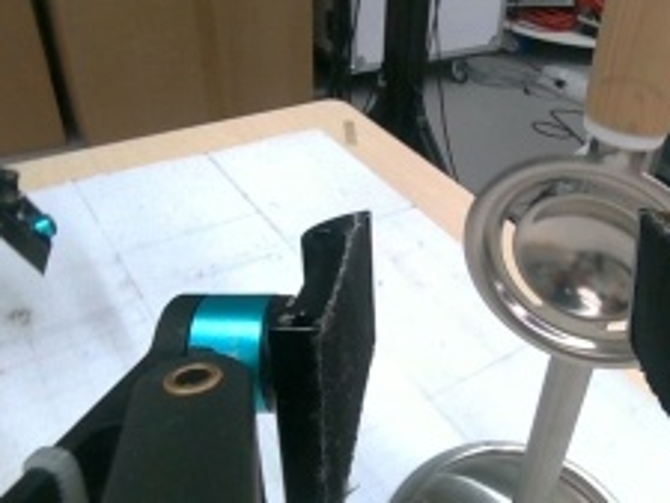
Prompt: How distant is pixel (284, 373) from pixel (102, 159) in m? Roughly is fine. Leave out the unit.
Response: 0.69

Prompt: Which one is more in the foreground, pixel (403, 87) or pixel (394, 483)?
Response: pixel (394, 483)

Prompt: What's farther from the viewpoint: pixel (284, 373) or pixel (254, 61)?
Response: pixel (254, 61)

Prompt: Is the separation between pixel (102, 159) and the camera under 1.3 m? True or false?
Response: true

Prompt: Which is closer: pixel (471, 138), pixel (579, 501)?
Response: pixel (579, 501)

